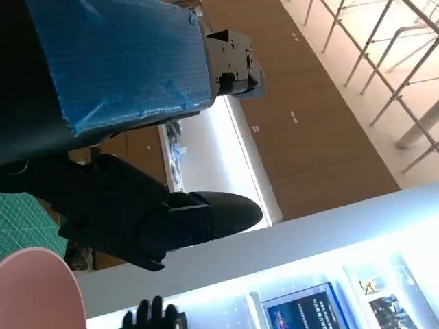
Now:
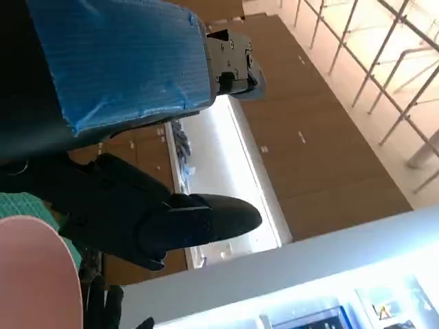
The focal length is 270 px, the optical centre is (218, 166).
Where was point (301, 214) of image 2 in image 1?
[292, 194]
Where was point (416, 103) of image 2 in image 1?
[409, 83]
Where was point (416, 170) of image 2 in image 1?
[404, 150]
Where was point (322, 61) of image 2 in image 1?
[315, 38]
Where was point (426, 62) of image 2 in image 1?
[421, 41]
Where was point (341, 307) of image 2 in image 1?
[329, 283]
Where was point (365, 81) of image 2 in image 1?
[358, 60]
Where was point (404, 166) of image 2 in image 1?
[393, 147]
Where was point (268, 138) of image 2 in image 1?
[260, 117]
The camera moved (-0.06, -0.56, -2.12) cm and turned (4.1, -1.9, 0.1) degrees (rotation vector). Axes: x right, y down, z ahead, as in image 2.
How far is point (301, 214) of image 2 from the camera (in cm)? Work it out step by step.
Match in image 1: (292, 194)
Lens distortion: small
With the camera's turn undone = (292, 194) rotated by (-4.1, 1.9, -0.1) degrees = (303, 214)
Parallax in x = 303 - 301 = 2 px, too small to triangulate
Estimated depth ≈ 176.3 cm
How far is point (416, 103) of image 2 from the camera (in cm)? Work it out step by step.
Match in image 1: (409, 83)
Lens distortion: small
With the camera's turn undone = (409, 83) rotated by (-4.1, 1.9, -0.1) degrees = (419, 102)
Parallax in x = 419 - 416 = 3 px, too small to triangulate
Estimated depth ≈ 238.3 cm
